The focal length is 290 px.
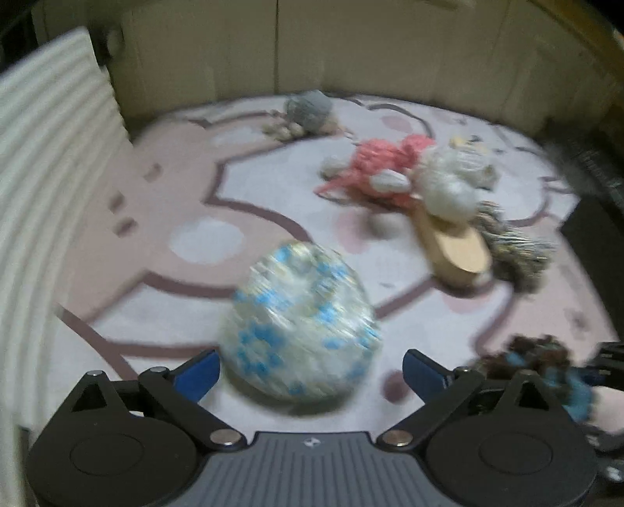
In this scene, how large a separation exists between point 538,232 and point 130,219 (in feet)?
1.490

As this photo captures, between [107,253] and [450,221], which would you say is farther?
[107,253]

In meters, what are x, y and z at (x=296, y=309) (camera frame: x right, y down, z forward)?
(-0.007, 0.013, 0.146)

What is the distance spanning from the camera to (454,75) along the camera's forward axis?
1.128 ft

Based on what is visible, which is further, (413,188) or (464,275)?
(413,188)

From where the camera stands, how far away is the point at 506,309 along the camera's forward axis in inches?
7.94

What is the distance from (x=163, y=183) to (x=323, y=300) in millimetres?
245

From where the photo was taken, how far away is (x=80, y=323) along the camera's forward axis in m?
0.186

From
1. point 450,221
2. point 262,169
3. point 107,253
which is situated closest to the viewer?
point 450,221

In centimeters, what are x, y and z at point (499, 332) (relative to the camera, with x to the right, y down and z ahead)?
(14.7, 3.8, 19.0)

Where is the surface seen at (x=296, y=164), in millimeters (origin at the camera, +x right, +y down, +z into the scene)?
(-14, -126, 290)

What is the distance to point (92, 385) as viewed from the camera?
0.071 metres

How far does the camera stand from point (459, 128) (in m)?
0.375

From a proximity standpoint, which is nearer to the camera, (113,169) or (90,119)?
(90,119)

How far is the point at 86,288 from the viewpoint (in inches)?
8.13

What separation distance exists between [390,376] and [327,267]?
80 mm

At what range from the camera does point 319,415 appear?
158mm

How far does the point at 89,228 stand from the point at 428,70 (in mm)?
528

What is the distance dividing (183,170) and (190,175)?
17mm

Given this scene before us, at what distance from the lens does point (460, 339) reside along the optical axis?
186 mm

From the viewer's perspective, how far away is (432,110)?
38.8 cm

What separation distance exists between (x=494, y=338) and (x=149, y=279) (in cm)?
27.6

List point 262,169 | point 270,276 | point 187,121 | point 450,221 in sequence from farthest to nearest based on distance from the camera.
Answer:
point 187,121 → point 262,169 → point 450,221 → point 270,276
